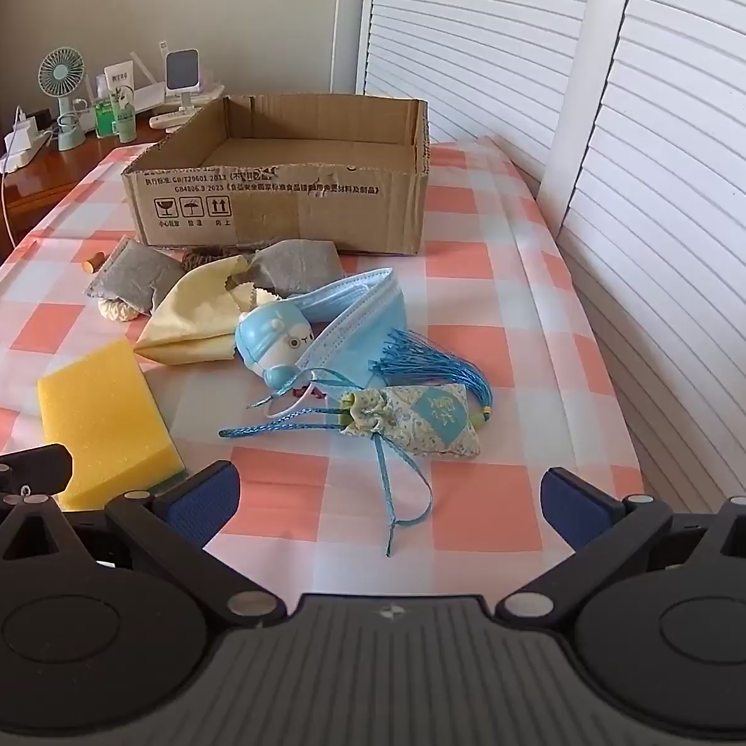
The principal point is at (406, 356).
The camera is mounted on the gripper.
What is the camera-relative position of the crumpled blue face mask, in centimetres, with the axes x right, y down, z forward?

(-2.1, -2.3, 27.2)

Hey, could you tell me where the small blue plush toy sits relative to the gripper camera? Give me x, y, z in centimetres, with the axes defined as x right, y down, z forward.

(-6.5, -0.8, 25.5)

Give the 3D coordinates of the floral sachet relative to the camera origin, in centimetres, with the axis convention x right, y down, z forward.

(1.7, 3.2, 23.7)

